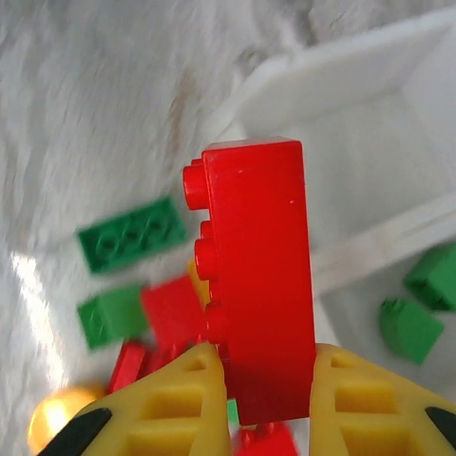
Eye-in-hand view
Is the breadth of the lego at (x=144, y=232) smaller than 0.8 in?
Nope.

